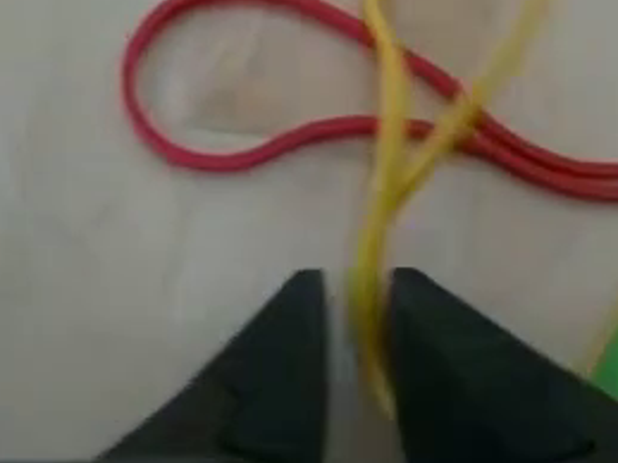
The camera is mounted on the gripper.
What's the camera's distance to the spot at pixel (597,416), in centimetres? 6.7 cm
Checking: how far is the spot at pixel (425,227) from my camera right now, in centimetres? 10.5 cm
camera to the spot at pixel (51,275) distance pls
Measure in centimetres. 10.0 cm
